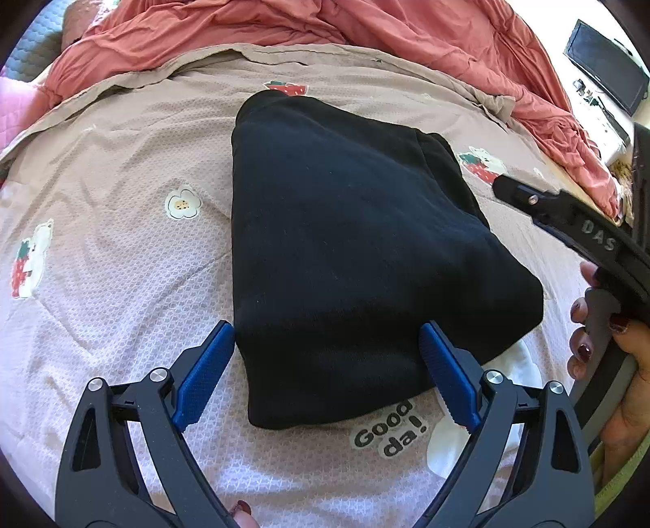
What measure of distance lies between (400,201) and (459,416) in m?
0.110

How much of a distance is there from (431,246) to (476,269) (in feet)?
0.098

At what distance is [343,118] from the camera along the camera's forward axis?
181 millimetres

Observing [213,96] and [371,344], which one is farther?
[213,96]

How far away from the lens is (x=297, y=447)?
0.110 m

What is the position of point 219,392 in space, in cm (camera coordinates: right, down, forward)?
(-5.9, 7.5, 11.8)

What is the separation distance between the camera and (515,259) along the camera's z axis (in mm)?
125

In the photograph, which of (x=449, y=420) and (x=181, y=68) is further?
(x=181, y=68)

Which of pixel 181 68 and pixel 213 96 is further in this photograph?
pixel 181 68

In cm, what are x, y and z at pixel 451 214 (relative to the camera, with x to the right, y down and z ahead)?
(8.0, -2.9, 14.2)

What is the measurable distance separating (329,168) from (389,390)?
12.0 cm

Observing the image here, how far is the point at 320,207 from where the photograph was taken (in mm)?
121

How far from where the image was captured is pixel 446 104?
37.4 cm

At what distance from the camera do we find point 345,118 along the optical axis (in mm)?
182

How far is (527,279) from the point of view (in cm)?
11.4

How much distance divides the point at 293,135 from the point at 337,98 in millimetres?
188

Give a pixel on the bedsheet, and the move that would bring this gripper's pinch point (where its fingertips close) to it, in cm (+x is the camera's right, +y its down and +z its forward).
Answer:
(122, 195), offset (-18.7, -9.5, 4.1)

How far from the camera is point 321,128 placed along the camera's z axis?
0.166 m
